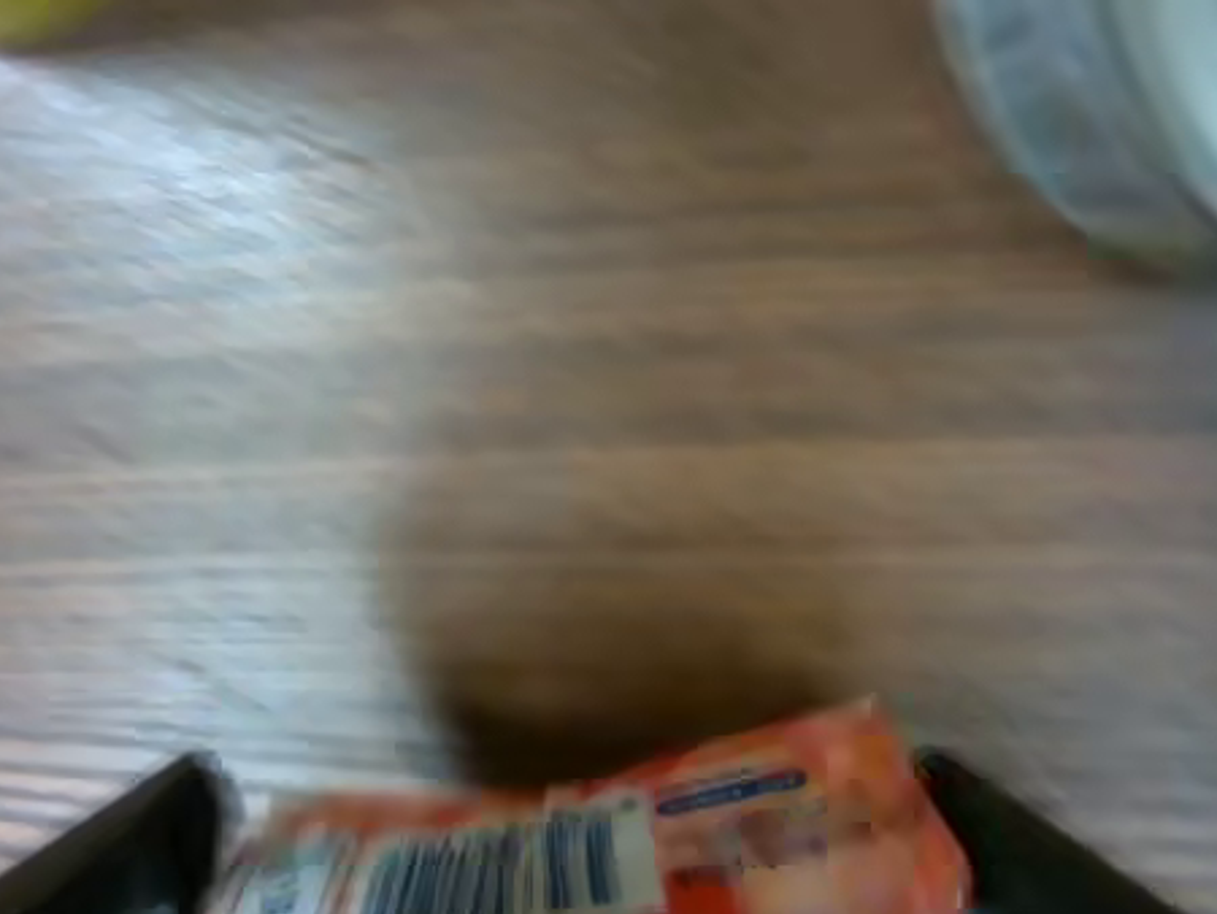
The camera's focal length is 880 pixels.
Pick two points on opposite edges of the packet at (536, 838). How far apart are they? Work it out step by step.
Physical size ≈ 6.6 cm
Edge pixels: (255, 838), (953, 838)
Size in pixels = 953 − 255 = 698 px
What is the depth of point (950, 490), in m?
0.099
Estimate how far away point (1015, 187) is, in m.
0.088
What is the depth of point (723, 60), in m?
0.089
